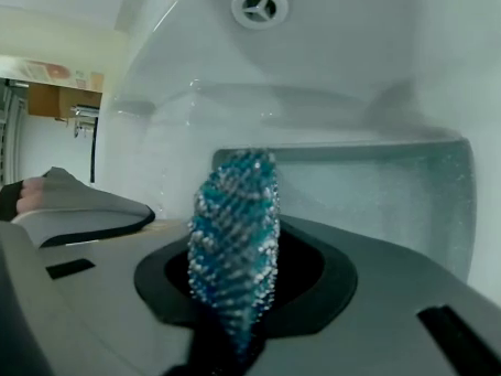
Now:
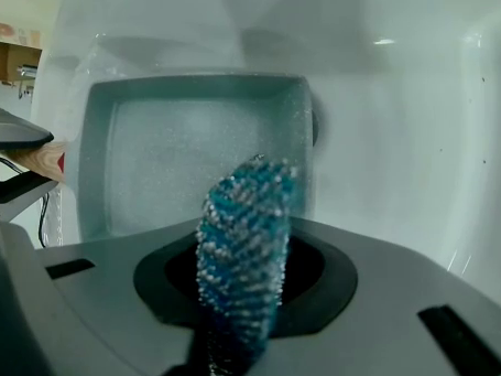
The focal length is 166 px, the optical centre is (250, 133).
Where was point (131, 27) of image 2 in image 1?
[258, 72]
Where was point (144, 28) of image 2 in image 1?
[278, 74]
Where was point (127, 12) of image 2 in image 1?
[266, 55]
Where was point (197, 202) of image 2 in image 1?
hidden
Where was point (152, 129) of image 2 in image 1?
[296, 198]
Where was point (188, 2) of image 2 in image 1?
[368, 51]
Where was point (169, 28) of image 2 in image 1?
[315, 75]
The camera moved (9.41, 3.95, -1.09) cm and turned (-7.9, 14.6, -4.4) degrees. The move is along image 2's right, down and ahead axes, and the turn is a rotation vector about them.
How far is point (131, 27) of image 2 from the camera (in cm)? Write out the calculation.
In image 1: (258, 72)
Lens distortion: too large to triangulate
Depth ≈ 12.2 cm
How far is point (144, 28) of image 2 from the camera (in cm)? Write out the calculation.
In image 1: (278, 74)
Lens distortion: too large to triangulate
Depth ≈ 12.5 cm
